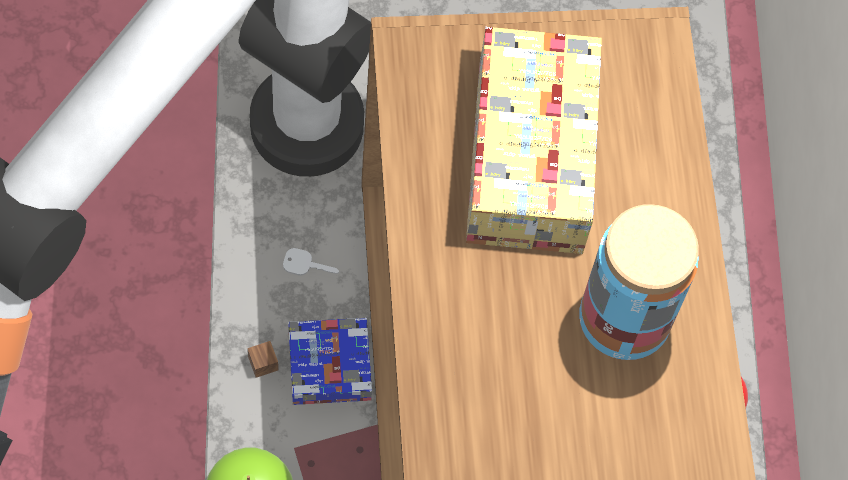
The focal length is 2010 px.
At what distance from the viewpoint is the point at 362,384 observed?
1.915m

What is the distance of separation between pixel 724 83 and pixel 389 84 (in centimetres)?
52.2

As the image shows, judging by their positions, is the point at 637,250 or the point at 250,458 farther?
the point at 250,458

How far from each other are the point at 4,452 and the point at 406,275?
40.0 centimetres

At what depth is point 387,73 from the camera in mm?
1716

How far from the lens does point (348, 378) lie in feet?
6.289

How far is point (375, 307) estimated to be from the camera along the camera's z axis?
1.967 meters

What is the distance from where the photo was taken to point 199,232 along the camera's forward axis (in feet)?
8.773

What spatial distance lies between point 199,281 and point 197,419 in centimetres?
19.1

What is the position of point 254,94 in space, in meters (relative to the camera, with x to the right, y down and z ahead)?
(-0.171, -0.147, 2.033)

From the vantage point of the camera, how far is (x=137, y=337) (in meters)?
2.608

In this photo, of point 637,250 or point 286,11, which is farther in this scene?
point 286,11

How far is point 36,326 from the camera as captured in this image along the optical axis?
2606mm

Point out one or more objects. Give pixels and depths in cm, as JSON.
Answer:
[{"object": "jar", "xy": [639, 281], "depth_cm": 148.8}, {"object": "cube", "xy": [263, 359], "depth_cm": 192.5}]

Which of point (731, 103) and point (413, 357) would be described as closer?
point (413, 357)

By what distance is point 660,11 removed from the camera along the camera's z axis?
5.761 ft

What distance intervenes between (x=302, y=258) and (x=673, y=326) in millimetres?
485

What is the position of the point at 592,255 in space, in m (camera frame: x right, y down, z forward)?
(0.139, 0.013, 1.656)
